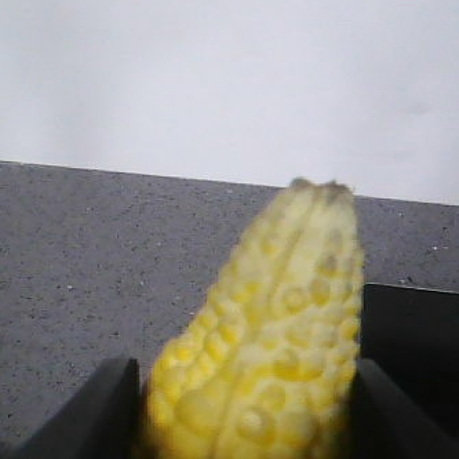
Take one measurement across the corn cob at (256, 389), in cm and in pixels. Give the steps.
Physical size ≈ 3.1 cm
Edge pixels: (149, 380), (346, 397)
Apparent size = sqrt((346 - 149)^2 + (397 - 380)^2) = 198 px
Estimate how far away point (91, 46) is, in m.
0.56
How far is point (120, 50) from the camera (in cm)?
56.1
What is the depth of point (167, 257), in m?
0.59
